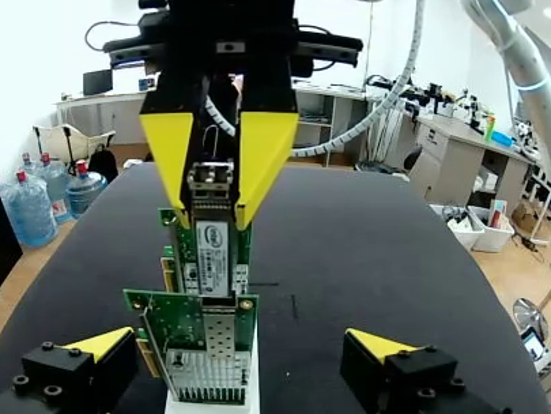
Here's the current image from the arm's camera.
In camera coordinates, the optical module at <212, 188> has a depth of 10.8 centimetres.
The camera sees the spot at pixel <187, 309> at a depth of 12.8 centimetres.
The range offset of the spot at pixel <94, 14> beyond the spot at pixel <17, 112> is 64.4 centimetres.
